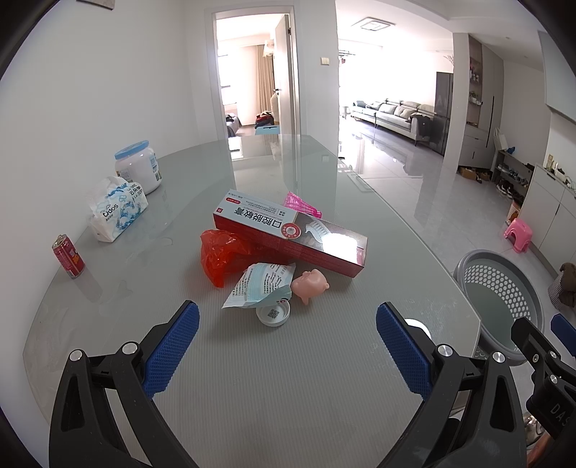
estimated 3D distance, the crumpled red plastic bag seen at <225, 257> to the point at <464, 174>	145.8 in
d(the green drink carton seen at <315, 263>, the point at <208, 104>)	Not in the image
camera-to-point at <405, 186> distance	86.5 in
distance from camera to the blue-lidded white jar	19.9 in
range the point at <103, 233> to the point at <259, 203>	15.5 in
